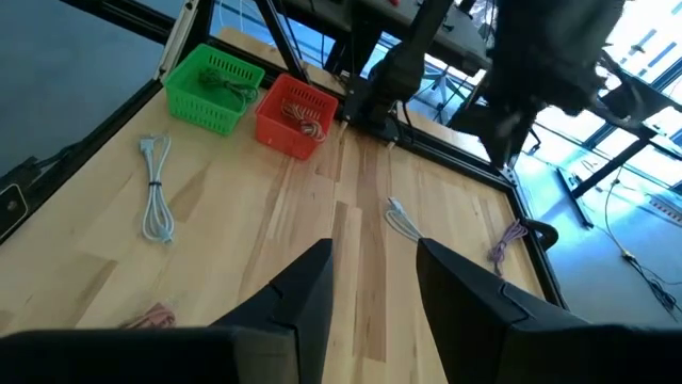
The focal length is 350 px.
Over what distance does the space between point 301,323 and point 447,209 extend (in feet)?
2.077

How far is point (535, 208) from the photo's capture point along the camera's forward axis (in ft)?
9.072

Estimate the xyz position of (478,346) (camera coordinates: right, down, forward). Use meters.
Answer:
(0.025, 0.030, 0.066)

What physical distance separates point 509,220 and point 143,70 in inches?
75.57

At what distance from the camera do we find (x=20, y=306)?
0.962 feet

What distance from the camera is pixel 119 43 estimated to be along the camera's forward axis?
1.879m

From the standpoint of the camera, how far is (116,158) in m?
0.428

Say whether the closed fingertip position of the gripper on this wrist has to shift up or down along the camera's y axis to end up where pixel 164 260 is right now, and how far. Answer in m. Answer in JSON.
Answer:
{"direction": "down", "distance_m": 0.055}

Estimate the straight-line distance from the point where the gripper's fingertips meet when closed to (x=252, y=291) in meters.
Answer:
0.319

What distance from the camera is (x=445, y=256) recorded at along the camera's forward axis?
9.0 centimetres

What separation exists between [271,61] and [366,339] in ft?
1.943

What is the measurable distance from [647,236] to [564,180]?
3.077 ft

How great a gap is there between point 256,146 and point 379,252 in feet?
0.838

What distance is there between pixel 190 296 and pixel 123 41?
211.0 centimetres

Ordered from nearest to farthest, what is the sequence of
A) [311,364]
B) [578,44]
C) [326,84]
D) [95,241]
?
[311,364] → [578,44] → [95,241] → [326,84]

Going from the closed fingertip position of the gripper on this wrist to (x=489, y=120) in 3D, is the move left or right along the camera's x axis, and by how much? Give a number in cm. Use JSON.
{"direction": "right", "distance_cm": 13.3}

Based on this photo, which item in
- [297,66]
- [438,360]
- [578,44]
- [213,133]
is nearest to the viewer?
[578,44]

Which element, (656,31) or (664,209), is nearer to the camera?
(656,31)

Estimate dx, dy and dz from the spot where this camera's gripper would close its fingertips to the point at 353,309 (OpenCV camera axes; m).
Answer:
(-0.003, 0.127, 0.322)

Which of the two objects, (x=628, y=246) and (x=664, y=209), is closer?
(x=628, y=246)

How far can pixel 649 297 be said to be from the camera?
2.557 m

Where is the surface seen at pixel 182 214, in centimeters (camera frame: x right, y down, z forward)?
(-19.9, 2.7, 41.6)

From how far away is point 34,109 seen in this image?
1.381m

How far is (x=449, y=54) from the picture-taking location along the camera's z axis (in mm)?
971

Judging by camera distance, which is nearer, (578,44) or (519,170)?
(578,44)

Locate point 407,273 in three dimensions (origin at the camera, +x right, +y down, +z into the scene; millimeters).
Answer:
(89, 119, 511)

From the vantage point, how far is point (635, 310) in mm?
2355
